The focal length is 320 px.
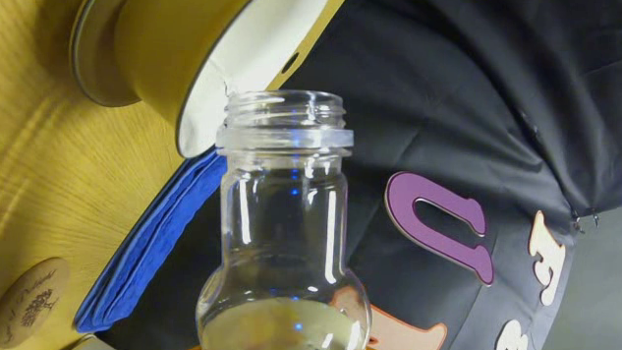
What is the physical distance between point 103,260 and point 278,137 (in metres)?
0.272

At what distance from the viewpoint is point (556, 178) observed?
97.0 cm

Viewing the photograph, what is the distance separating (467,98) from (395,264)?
0.576 meters

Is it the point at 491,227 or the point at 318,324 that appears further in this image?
the point at 491,227

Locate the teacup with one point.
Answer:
(239, 41)

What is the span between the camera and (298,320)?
77 mm

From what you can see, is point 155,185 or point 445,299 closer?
point 155,185

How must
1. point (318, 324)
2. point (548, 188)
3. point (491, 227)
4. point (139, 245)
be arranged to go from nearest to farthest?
point (318, 324) < point (139, 245) < point (491, 227) < point (548, 188)

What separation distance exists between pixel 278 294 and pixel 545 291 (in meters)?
1.272

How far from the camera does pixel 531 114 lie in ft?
2.629

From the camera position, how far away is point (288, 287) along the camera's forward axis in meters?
0.081

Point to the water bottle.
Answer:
[282, 278]

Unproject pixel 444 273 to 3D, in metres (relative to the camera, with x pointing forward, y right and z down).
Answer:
(0.673, 0.328, 0.260)

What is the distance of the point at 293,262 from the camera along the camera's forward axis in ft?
0.277

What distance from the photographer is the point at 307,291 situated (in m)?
0.081

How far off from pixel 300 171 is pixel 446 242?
0.712 m

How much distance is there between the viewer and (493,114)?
826 millimetres

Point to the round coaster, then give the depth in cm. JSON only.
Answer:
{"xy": [29, 303], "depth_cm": 12.3}

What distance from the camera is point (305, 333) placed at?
76 millimetres

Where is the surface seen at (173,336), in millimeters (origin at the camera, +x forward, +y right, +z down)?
(439, -238, 316)
